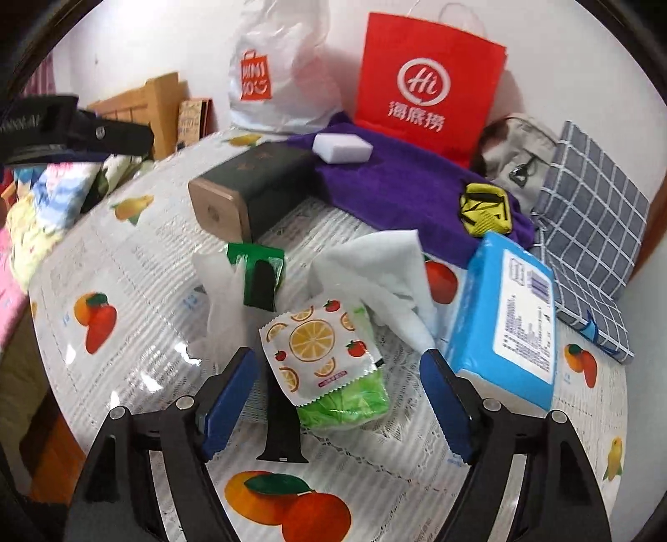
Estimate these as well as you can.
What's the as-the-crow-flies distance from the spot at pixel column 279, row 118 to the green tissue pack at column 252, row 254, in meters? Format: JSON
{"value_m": 0.319}
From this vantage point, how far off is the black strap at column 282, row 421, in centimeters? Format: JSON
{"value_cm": 14.8}
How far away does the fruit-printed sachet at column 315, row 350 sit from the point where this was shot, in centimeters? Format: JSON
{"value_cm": 15.3}
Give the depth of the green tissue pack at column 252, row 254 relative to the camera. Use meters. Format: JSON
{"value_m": 0.226}
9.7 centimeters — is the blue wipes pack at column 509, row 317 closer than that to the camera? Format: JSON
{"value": false}
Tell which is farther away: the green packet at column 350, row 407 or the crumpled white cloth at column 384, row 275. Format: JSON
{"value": "crumpled white cloth"}
